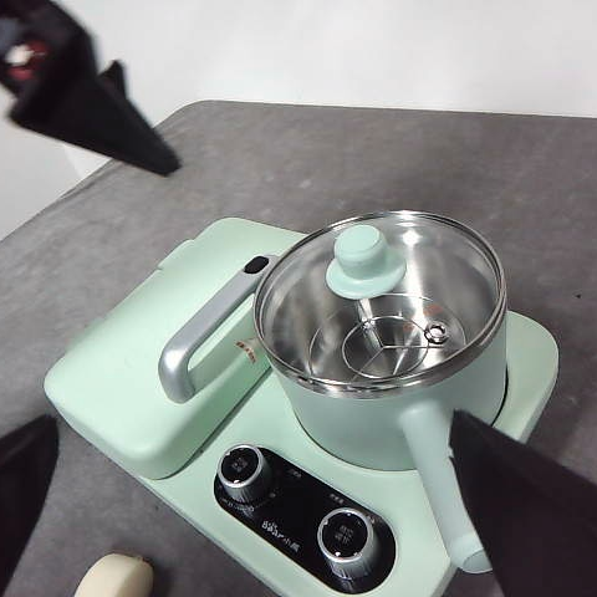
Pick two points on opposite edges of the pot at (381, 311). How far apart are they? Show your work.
Actual span: about 16.7 cm
Edge pixels: (331, 451), (463, 225)
Span in pixels = sqrt((463 - 331)^2 + (451 - 225)^2) = 262 px
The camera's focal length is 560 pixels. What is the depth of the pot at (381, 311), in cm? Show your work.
Depth = focal length * actual span / span in pixels = 560 * 16.7 / 262 = 35.7 cm
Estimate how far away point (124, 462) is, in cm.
41.4
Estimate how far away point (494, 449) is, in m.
0.10
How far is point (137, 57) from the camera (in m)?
1.14
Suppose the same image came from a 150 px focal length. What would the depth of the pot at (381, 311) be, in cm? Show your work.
Depth = focal length * actual span / span in pixels = 150 * 16.7 / 262 = 9.6 cm
